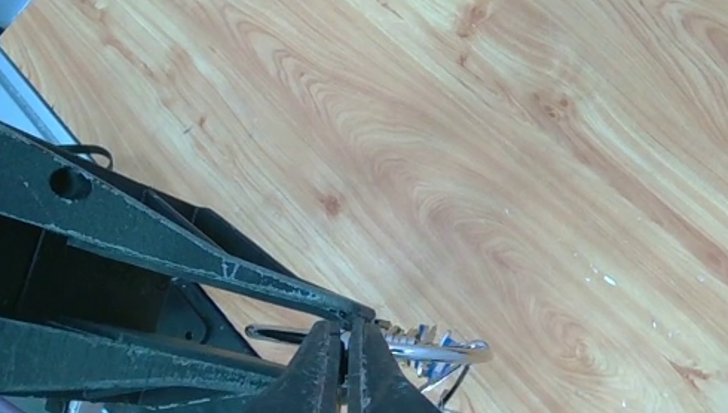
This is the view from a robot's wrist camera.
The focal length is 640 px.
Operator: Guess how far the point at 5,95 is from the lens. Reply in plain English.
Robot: Roughly 56.2cm.
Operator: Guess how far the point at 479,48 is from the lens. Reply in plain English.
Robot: Roughly 47.3cm.
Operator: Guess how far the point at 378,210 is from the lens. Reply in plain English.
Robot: Roughly 46.4cm.
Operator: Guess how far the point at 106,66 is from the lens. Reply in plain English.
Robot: Roughly 54.6cm.
